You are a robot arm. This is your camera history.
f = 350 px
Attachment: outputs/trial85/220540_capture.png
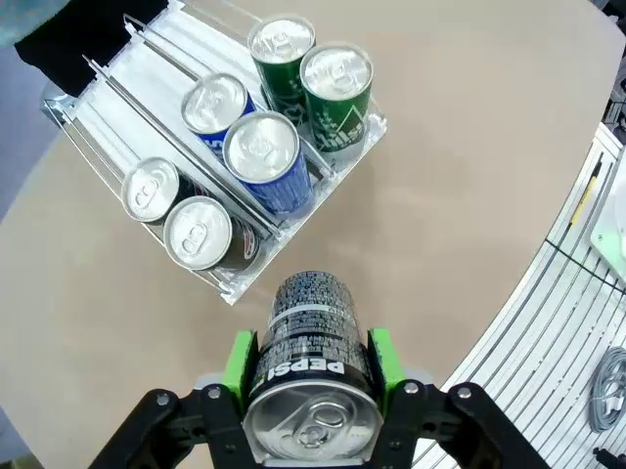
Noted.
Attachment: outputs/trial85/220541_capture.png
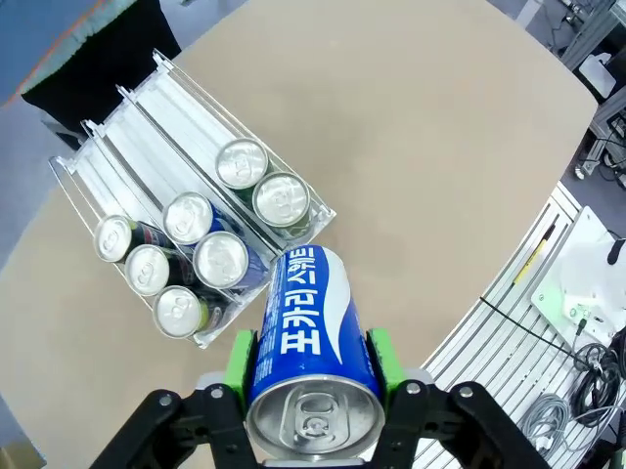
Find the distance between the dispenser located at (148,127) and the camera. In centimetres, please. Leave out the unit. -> 47.8
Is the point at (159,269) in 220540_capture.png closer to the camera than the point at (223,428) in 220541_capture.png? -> no
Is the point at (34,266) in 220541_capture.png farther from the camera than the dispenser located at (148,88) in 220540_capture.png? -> yes
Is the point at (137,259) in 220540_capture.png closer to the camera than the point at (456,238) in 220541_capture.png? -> yes
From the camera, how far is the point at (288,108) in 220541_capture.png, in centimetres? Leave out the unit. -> 47.7
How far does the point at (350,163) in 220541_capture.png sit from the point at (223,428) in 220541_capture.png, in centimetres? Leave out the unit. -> 41.5
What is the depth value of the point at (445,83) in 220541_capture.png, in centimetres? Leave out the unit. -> 48.0
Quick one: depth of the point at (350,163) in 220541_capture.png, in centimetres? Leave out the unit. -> 46.4
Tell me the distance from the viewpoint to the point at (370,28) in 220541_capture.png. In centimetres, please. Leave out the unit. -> 49.6
